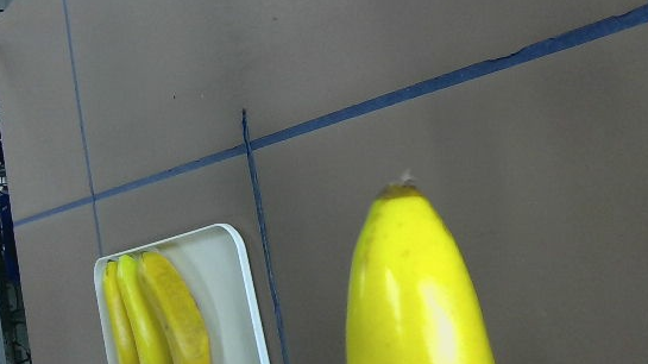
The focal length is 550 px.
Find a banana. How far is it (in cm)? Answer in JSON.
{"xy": [419, 353], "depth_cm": 13.1}
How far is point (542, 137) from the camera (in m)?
0.360
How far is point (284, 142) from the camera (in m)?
0.530
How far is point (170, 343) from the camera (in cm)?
62.0
